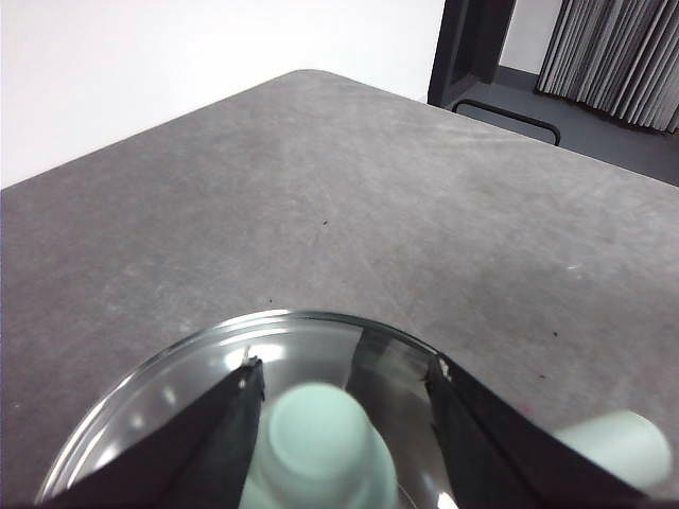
- Please identify which of the surface at (157, 330) and the surface at (626, 283) is nearest the camera.
- Looking at the surface at (157, 330) and the surface at (626, 283), the camera sits closer to the surface at (157, 330).
- Please identify which of the surface at (92, 209) and the surface at (619, 72) is nearest the camera.
- Weighing the surface at (92, 209) against the surface at (619, 72) for camera distance, the nearer is the surface at (92, 209).
- Find the distance between the surface at (404, 47) and the camera.
- The surface at (404, 47) lies at roughly 45.1 in from the camera.
- Find the depth of the surface at (400, 127).
- The camera is separated from the surface at (400, 127) by 27.4 in.
- For the log: distance between the surface at (157, 330) and the surface at (404, 47)?
- As the crow flies, the surface at (157, 330) to the surface at (404, 47) is 38.9 in.
- Could you work out the distance between the surface at (619, 72) and the surface at (92, 209)?
- The vector from the surface at (619, 72) to the surface at (92, 209) has a length of 111.9 in.
